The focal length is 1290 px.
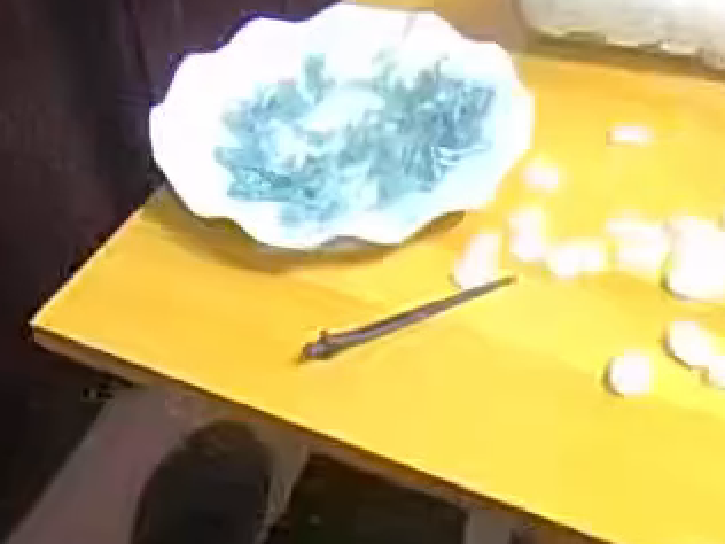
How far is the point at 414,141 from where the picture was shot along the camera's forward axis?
25.55 inches

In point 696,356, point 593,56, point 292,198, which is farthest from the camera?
point 593,56

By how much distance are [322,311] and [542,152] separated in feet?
0.499

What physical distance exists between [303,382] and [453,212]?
120 millimetres

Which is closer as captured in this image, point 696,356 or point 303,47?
point 696,356

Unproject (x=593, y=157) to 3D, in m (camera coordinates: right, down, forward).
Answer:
(0.115, -0.057, 0.640)

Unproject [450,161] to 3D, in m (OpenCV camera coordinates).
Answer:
(0.043, -0.054, 0.627)

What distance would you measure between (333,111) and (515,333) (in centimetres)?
18.3

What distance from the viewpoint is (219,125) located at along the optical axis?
26.01 inches

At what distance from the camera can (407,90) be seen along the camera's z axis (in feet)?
2.227

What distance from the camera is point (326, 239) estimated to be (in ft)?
1.935

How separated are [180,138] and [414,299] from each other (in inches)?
6.11

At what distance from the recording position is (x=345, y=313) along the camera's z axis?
56.8cm

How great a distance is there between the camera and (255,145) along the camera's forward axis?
65.1 centimetres

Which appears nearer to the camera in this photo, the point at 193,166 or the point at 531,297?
the point at 531,297

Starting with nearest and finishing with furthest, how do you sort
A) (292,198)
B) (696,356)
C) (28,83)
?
(696,356) → (292,198) → (28,83)

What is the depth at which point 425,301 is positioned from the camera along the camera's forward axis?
57.5cm

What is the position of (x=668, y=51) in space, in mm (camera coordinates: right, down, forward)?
(164, -118, 685)

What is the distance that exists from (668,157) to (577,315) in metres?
0.124

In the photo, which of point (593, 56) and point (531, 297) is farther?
point (593, 56)

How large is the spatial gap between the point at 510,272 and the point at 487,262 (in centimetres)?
1.1

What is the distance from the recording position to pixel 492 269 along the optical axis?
0.587 meters

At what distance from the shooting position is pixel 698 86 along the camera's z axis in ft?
2.206
